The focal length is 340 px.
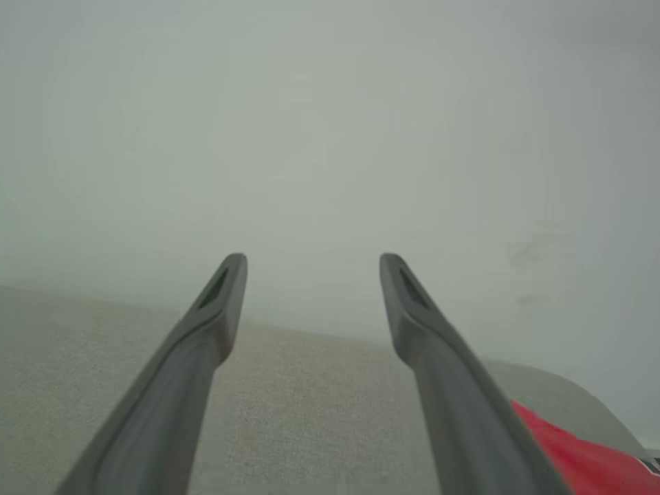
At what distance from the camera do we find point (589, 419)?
0.39 meters

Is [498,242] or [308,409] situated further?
[498,242]

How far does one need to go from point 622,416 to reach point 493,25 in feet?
2.56

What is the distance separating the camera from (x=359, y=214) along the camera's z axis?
2.020ft

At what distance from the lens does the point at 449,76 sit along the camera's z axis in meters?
0.54

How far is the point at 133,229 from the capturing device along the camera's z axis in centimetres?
66.7

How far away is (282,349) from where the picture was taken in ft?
1.43

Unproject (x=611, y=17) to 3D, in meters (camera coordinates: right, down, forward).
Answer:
(0.423, -0.346, 0.499)

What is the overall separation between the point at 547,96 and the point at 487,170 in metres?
0.14

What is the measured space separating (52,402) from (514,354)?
28.30 inches

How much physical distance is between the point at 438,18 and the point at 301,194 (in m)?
0.35

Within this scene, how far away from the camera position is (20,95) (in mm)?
613

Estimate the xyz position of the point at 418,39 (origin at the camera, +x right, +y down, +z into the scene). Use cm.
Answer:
(14.0, -33.2, 53.4)

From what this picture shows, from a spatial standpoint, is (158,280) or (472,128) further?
(158,280)

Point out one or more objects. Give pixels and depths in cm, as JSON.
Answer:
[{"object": "garment", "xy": [586, 464], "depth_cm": 27.1}]

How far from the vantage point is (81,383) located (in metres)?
0.33

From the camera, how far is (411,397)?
0.38 meters

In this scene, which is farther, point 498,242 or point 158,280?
point 158,280
